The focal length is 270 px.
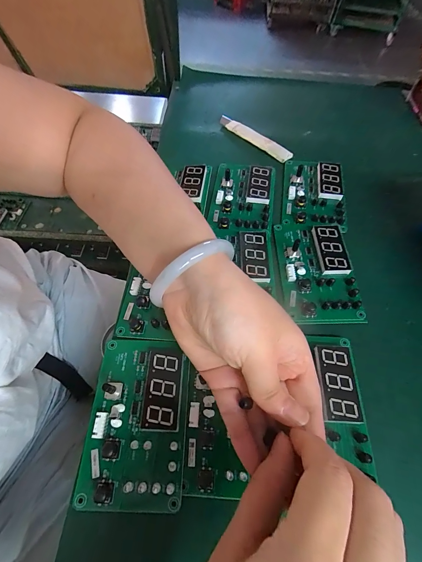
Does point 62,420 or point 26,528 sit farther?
point 62,420

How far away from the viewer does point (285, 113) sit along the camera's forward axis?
47.4cm

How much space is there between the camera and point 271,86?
1.615 ft

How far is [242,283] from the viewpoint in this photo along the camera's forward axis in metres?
0.158

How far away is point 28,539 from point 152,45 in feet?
3.450

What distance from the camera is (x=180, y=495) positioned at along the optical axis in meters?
0.194

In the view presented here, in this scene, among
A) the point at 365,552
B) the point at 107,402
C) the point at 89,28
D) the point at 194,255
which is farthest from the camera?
the point at 89,28

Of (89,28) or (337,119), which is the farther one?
(89,28)

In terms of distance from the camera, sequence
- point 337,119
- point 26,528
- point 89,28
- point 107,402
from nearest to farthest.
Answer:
point 107,402 < point 26,528 < point 337,119 < point 89,28

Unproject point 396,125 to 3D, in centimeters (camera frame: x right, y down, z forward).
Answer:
(30.0, -25.2, 44.1)

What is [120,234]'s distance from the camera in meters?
0.221

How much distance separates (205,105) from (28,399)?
19.65 inches

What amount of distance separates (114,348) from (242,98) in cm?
46.9

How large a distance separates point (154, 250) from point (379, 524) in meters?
0.175

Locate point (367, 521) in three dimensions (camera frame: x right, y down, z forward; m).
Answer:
(0.065, 0.100, 0.113)

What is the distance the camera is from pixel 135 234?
0.644 feet

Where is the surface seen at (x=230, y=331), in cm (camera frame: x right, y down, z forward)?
(1.1, 2.8, 14.9)

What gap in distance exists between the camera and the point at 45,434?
0.378 meters

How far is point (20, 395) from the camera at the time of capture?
26.9cm

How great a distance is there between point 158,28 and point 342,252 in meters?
0.827

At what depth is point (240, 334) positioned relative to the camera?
0.149m

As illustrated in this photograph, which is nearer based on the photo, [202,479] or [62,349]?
[202,479]

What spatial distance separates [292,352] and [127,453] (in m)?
0.148
